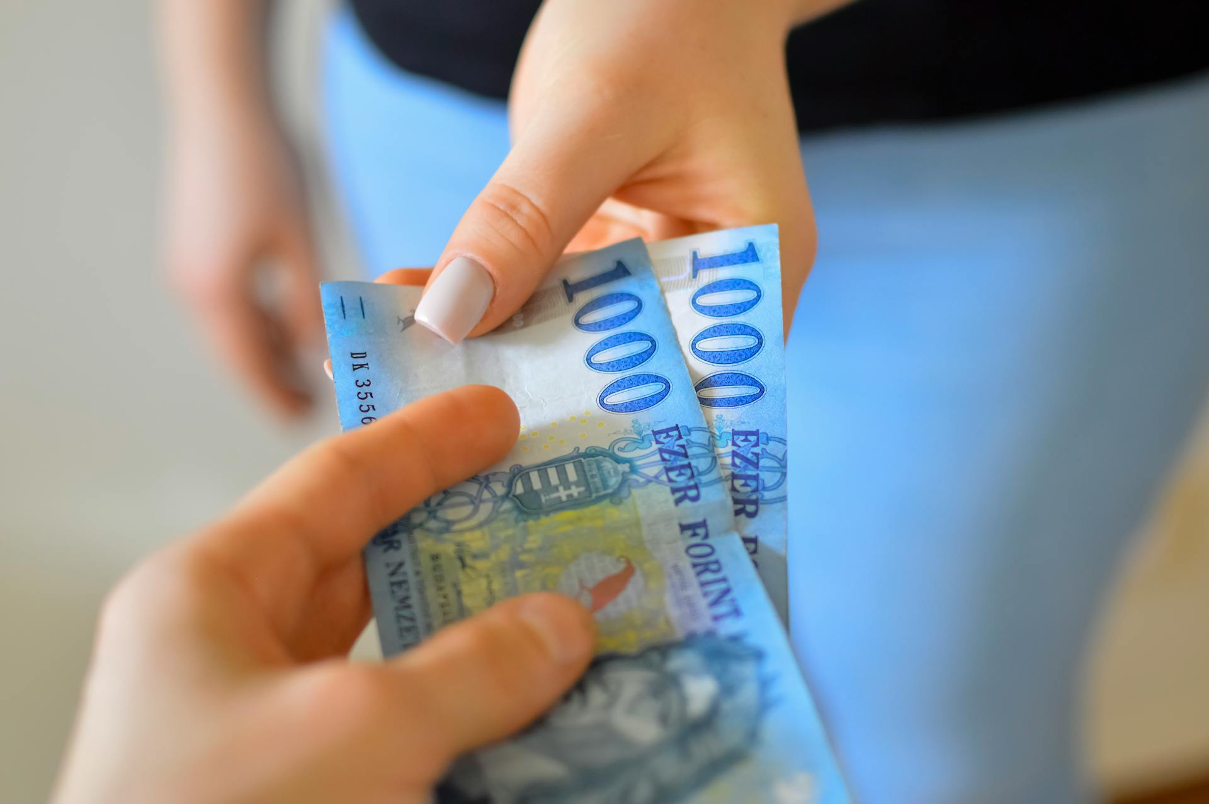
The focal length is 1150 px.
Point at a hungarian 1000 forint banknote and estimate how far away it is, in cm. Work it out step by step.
Position in the image: (594, 546)
Edges: (415, 289), (725, 797)
Size in pixels = sqrt((725 - 415)^2 + (797 - 289)^2) = 595 px
Real size ≈ 11.7 cm
Distance = focal length * real size / size in pixels = 1150 * 11.7 / 595 = 22.6 cm
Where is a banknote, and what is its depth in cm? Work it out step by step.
Position in the image: (738, 376)
Edges: (712, 235), (781, 619)
Size in pixels = sqrt((781 - 712)^2 + (619 - 235)^2) = 390 px
Real size ≈ 8.4 cm
Distance = focal length * real size / size in pixels = 1150 * 8.4 / 390 = 24.8 cm
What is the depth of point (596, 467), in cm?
24.0
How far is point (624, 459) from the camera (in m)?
0.242
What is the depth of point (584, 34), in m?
0.247
